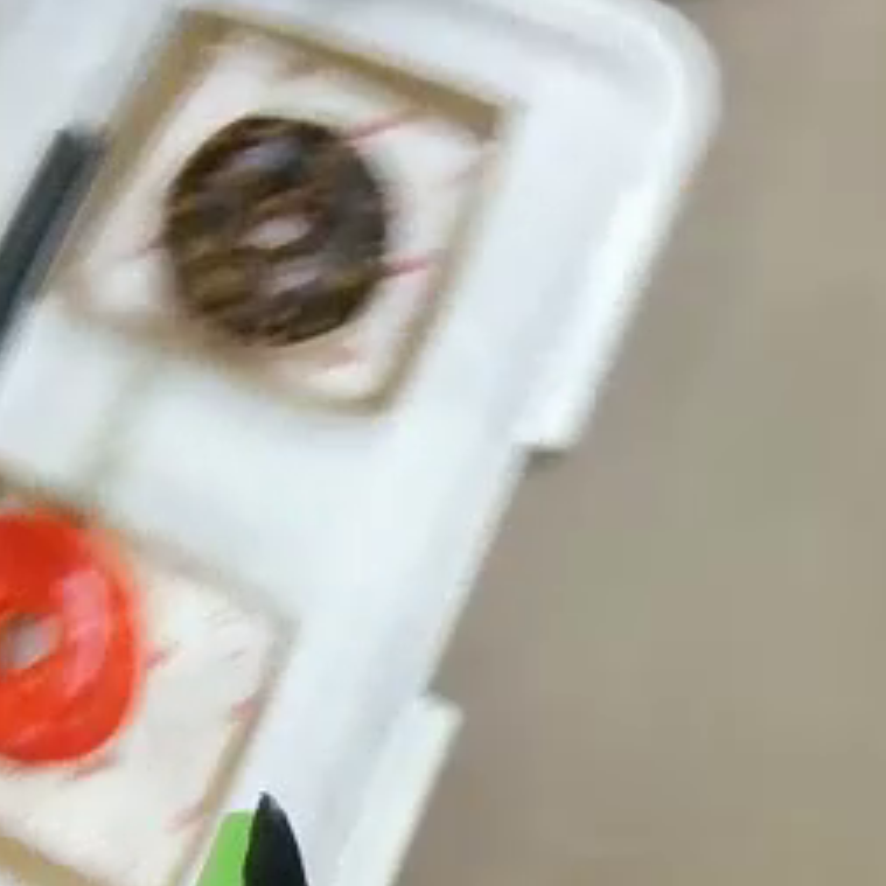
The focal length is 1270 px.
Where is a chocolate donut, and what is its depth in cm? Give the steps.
Position in the image: (278, 229)
Edges: (162, 232), (386, 232)
Apparent size = 386 - 162 = 224 px
Real size ~ 8.4 cm
Depth = focal length * real size / apparent size = 1270 * 8.4 / 224 = 47.6 cm
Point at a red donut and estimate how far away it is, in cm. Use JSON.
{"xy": [22, 632], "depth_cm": 42.9}
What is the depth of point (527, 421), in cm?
45.9
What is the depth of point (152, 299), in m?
0.48
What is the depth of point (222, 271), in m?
0.45
